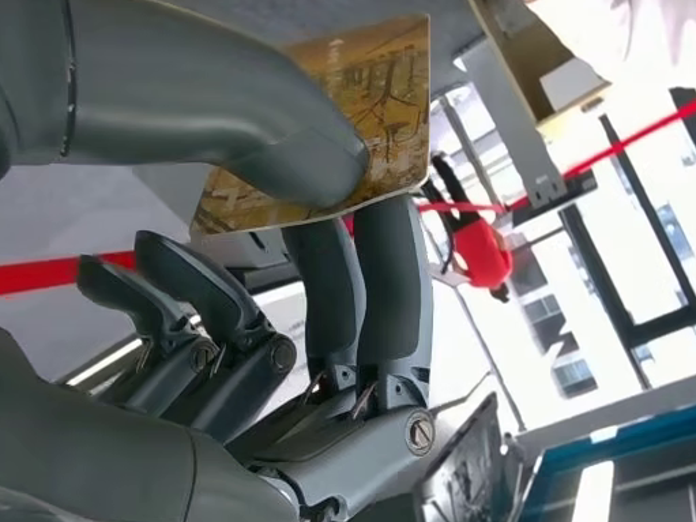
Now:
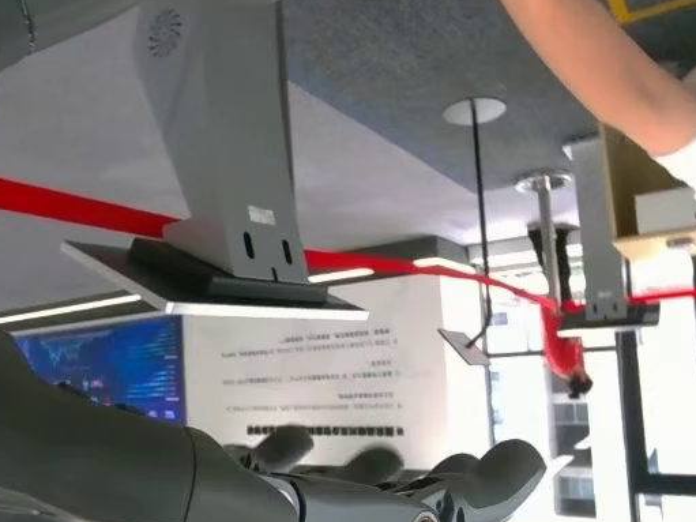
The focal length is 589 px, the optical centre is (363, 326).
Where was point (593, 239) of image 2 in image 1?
[514, 133]
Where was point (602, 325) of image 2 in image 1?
[548, 208]
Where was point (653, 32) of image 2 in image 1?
out of view
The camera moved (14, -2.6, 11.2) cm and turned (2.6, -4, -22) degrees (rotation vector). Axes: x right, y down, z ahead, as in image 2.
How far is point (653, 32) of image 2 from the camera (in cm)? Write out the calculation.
Same point in image 1: out of view, so can't triangulate
Estimated depth ≈ 226.7 cm
